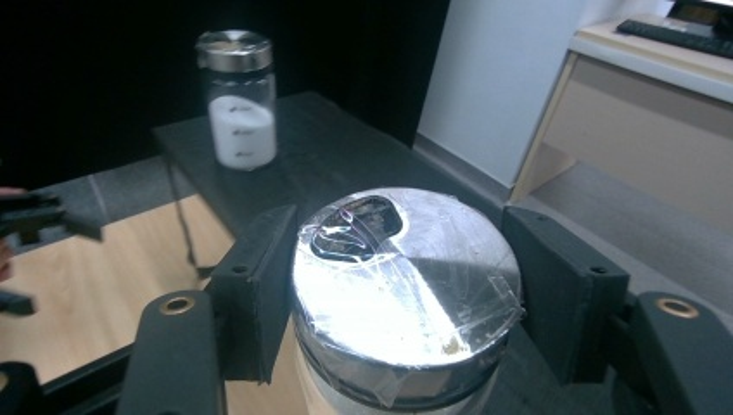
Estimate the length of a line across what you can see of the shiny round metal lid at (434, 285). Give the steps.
Actual size ≈ 5.2 cm
Edges: (294, 311), (517, 271)
Apparent size = √((517 - 294)² + (311 - 271)²) = 227 px
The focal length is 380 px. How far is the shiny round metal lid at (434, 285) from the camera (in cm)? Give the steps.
Distance = focal length · actual size / apparent size = 380 · 5.2 / 227 = 8.7 cm
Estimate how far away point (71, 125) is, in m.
0.82
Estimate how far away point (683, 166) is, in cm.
122.9
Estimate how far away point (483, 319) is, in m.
0.08
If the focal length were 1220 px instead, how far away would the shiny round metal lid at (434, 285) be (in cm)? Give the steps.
Distance = focal length · actual size / apparent size = 1220 · 5.2 / 227 = 27.9 cm
